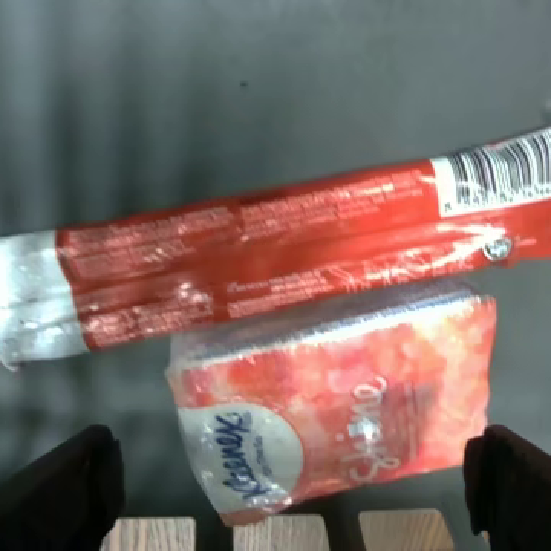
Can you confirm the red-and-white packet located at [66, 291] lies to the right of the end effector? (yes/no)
No.

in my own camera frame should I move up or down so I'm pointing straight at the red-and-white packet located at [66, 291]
Up.

